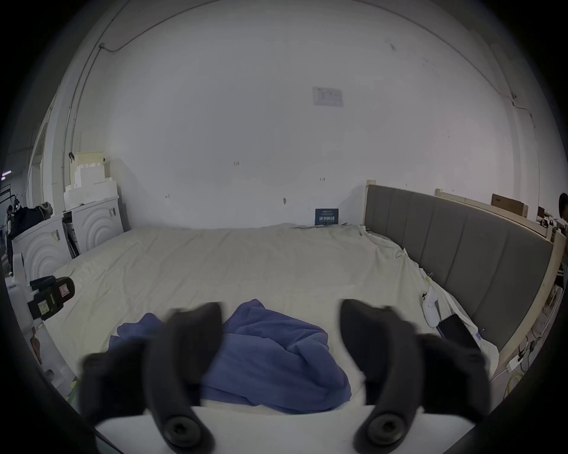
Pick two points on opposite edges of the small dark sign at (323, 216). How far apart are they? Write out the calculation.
Physical size ~ 17.5 cm
Endpoints: (315, 217), (338, 216)
Apparent size = sqrt((338 - 315)**2 + (217 - 216)**2) = 23 px
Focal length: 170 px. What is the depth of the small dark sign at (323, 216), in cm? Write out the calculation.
Depth = focal length * physical size / apparent size = 170 * 17.5 / 23 = 129.3 cm
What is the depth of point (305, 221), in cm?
123.0
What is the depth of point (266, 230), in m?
1.08
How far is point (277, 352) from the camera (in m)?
0.29
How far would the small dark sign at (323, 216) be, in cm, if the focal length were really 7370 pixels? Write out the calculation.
Depth = focal length * physical size / apparent size = 7370 * 17.5 / 23 = 5607.6 cm
